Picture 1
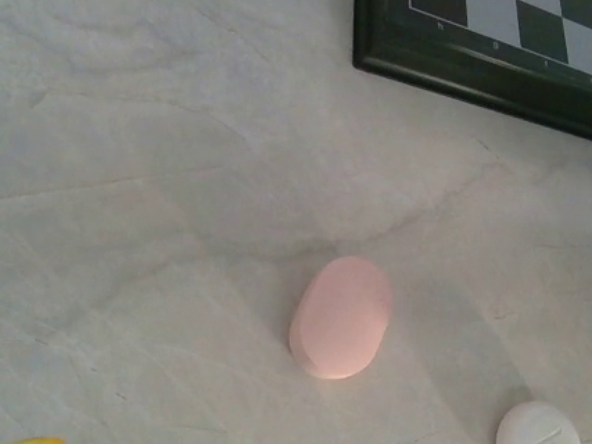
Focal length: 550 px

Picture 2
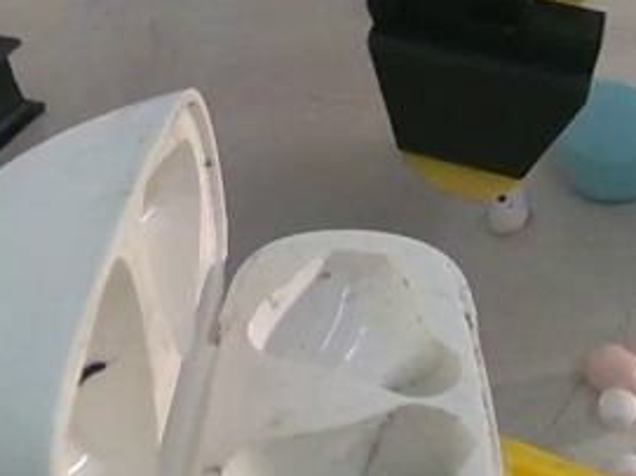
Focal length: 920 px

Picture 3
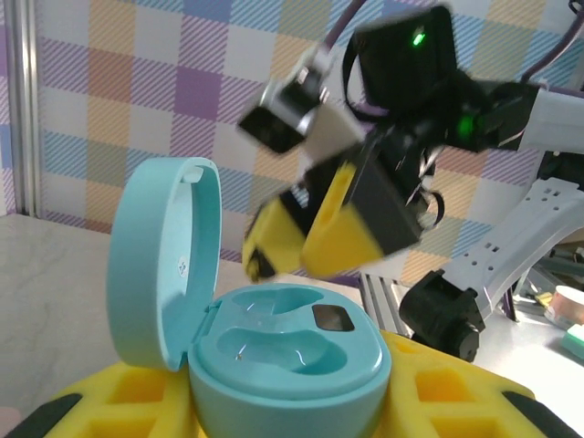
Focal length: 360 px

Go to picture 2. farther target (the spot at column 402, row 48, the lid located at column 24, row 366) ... The spot at column 402, row 48
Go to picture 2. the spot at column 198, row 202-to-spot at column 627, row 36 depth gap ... 15 inches
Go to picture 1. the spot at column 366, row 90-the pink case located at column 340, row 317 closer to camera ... The pink case located at column 340, row 317
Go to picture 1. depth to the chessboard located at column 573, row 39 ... 14 inches
